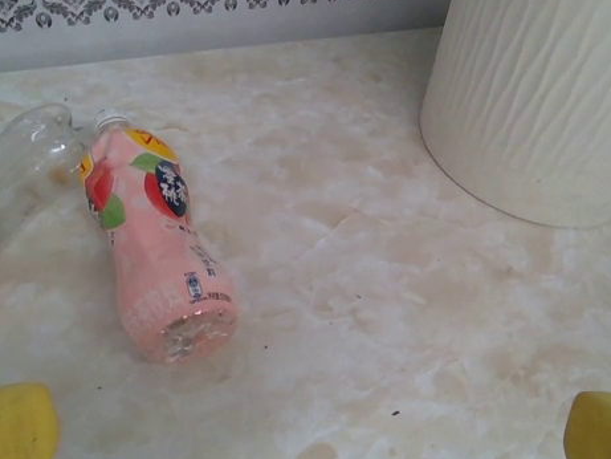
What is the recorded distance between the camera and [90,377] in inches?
12.37

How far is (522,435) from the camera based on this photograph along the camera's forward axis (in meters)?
0.324

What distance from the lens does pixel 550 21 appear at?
0.328m

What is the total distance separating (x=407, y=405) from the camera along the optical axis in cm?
32.8

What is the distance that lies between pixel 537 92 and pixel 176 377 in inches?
12.14

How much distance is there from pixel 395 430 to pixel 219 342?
0.120m

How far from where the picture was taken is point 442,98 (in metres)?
0.450

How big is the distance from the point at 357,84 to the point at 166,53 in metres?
0.204

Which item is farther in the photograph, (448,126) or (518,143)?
(448,126)

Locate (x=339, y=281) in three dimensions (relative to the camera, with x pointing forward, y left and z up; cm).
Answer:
(38.2, -2.5, -3.8)

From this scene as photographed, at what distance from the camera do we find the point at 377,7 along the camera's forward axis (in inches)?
24.14

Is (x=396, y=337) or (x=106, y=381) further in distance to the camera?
(x=396, y=337)

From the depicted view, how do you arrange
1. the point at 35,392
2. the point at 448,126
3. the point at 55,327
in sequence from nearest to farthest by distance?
the point at 35,392, the point at 55,327, the point at 448,126

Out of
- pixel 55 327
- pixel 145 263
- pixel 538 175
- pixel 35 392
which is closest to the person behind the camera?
pixel 35 392

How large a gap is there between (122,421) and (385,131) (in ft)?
1.110

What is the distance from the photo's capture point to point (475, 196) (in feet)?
1.500

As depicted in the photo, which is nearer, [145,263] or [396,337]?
[145,263]

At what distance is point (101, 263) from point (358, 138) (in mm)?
253

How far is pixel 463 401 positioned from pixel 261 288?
153 mm

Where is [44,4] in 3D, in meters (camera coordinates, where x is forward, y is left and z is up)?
(0.464, 0.235, 0.202)

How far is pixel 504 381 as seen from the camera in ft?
1.139

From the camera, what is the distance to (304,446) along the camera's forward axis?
0.304 metres

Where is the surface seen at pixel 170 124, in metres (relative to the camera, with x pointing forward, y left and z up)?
(0.468, 0.122, 0.095)
